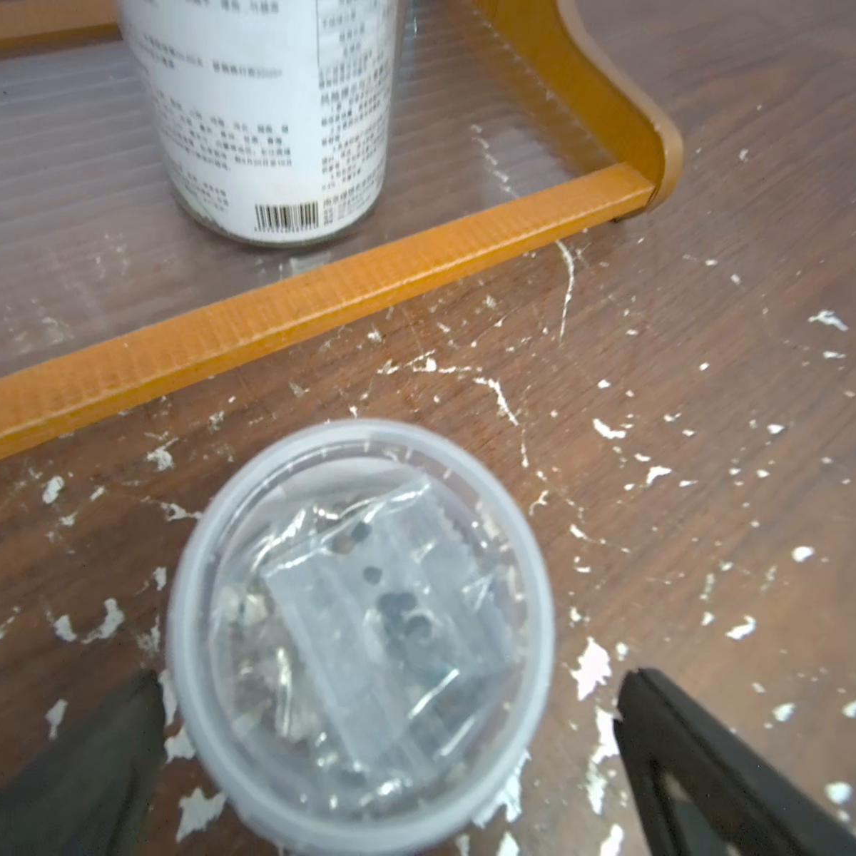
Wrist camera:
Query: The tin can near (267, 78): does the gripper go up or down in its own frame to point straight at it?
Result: up
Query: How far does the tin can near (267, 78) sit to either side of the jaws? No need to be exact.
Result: left: 3 centimetres
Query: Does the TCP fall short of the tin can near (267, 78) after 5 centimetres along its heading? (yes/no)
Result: yes
